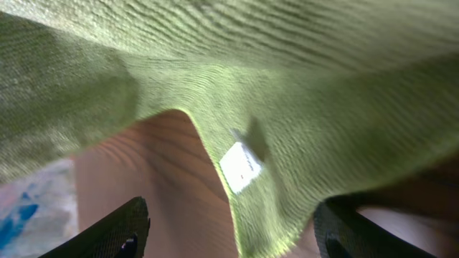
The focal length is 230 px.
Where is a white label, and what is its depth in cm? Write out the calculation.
Location: (239, 165)
Endpoints: (226, 153), (250, 182)
Apparent span = √((250 − 226)² + (182 − 153)²) = 38 px
Actual span ≈ 2.2 cm
Distance = focal length × actual span ÷ apparent span = 230 × 2.2 ÷ 38 = 13.3 cm
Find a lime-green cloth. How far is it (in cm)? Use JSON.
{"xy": [333, 70], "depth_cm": 8.5}
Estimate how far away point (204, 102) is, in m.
0.146
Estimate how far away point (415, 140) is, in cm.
7.0
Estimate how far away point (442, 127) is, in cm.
6.5
